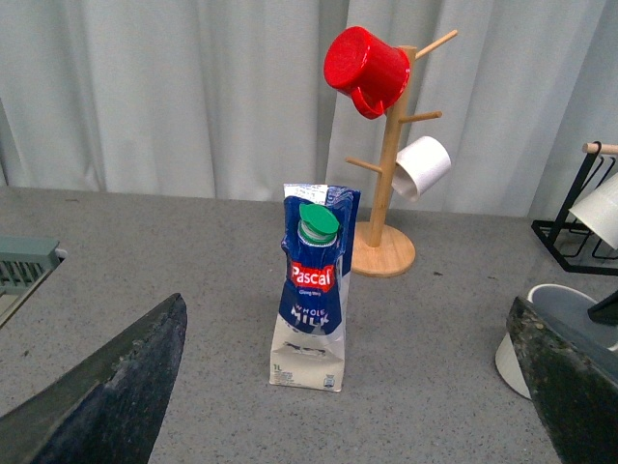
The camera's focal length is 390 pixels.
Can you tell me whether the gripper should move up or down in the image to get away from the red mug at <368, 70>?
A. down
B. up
A.

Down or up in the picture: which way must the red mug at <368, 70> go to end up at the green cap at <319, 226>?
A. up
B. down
B.

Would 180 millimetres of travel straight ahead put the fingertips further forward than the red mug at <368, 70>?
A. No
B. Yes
A.

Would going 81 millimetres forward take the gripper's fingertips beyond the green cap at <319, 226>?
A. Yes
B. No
B.

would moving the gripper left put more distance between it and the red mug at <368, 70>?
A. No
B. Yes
B.

